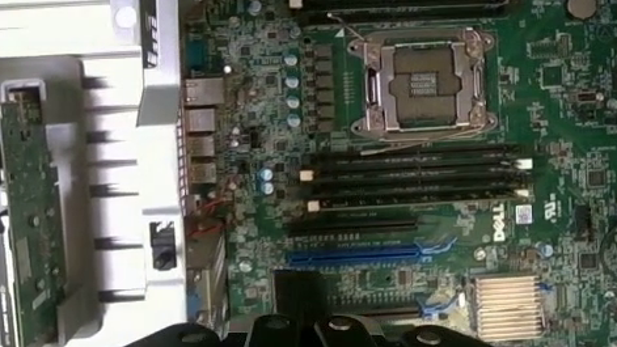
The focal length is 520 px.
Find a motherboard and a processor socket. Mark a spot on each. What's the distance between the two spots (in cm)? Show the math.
Motherboard: pixel (404, 121), depth ≈ 35.6 cm
Processor socket: pixel (423, 75), depth ≈ 35.6 cm
Offset across the image ≈ 3.4 cm
Depth offset = 35.6 − 35.6 = 0.0 cm
Total distance = √(offset across the image² + depth offset²) = √(3.4² + 0.0²) = 3.4 cm
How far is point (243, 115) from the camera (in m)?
0.357
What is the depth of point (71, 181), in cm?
37.5
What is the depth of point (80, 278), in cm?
37.4
